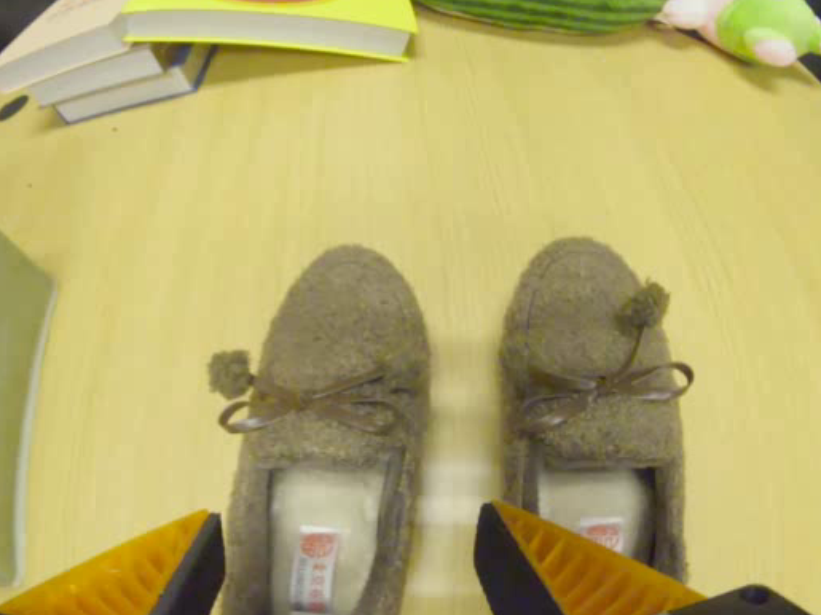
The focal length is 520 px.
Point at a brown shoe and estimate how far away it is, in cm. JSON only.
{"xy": [329, 418], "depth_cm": 21.0}
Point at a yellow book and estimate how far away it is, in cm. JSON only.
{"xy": [279, 3], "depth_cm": 38.7}
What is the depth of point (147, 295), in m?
0.350
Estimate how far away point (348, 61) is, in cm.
42.2
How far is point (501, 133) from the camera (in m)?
0.346
